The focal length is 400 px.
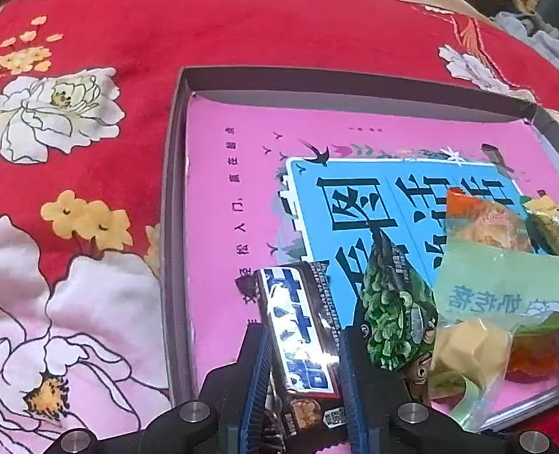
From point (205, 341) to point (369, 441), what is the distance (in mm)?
95

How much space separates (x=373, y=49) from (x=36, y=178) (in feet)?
1.072

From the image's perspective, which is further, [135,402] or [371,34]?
[371,34]

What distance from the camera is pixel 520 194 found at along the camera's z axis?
0.246 meters

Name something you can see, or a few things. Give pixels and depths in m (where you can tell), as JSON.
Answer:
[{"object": "green pea packet", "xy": [397, 302], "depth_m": 0.121}, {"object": "grey tray", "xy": [176, 206]}, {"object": "pale green pouch", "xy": [509, 289], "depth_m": 0.141}, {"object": "dark chocolate bar", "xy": [301, 341], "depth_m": 0.142}]

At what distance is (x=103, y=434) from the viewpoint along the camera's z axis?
0.407ft

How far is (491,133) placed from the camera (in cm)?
28.4

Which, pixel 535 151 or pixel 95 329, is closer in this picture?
pixel 95 329

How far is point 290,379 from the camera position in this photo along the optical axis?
0.133 metres

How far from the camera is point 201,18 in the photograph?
1.154 ft

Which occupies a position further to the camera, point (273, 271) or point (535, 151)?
point (535, 151)

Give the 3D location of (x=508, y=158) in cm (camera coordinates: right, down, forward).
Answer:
(17.8, -5.4, 26.9)

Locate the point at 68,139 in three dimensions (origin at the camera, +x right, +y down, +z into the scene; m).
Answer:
(-0.115, -0.047, 0.190)

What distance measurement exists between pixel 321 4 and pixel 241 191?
0.347 meters

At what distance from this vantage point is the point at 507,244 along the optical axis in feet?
0.553

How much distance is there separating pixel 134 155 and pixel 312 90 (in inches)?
5.05

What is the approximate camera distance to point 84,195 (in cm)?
16.8

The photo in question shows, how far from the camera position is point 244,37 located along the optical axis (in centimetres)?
33.5
